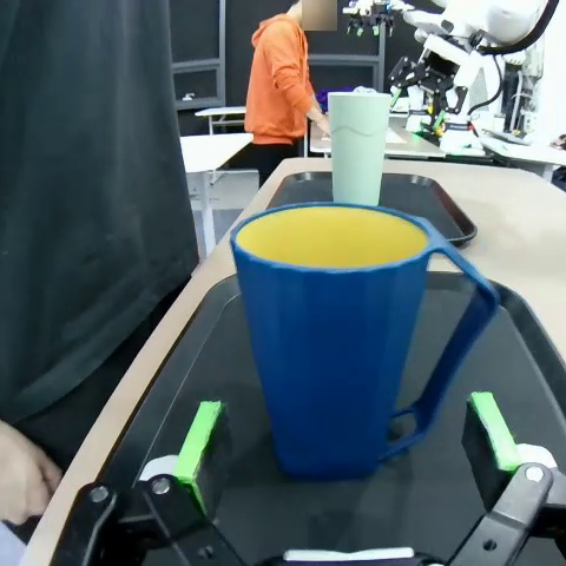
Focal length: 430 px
In reality, the mug near x=333, y=274 is 0.10m wide.
The mug near x=333, y=274 is at a depth of 0.13m.
In camera coordinates, the black tray near x=414, y=195 has a depth of 0.66m.
The depth of the handle near x=480, y=311 is 0.18m.
